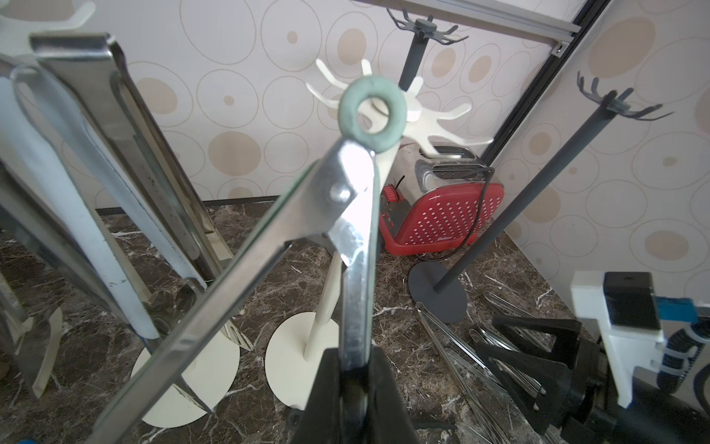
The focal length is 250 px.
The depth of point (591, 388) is 20.4 centimeters.
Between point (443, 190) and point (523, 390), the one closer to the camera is point (523, 390).
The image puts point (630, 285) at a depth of 17.9 centimeters.
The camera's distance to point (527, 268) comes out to 66.9 centimeters.
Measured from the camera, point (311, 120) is 55.4 centimeters away.
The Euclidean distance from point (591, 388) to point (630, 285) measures 8.9 centimeters.
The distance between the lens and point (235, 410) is 35.2 centimeters.
